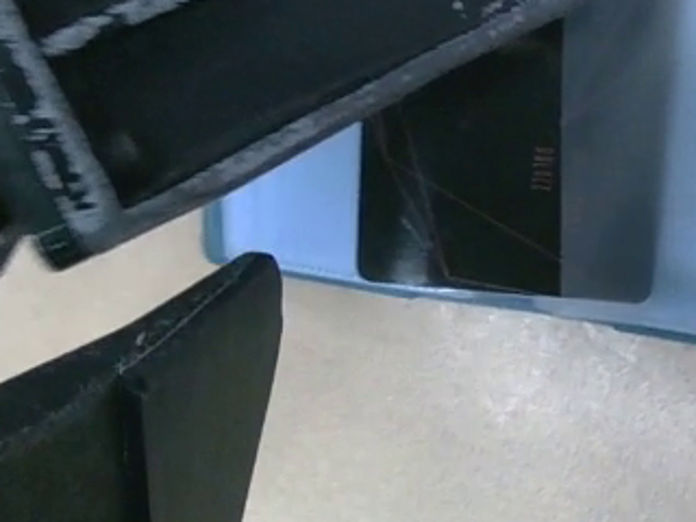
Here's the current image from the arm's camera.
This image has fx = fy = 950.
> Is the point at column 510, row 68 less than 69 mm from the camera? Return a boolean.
false
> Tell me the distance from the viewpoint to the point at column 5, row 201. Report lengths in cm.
approx. 11.0 cm
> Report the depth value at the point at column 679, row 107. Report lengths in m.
approx. 0.154 m
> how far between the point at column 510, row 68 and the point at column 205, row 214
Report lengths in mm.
approx. 100 mm
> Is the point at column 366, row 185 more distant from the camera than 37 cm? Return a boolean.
false
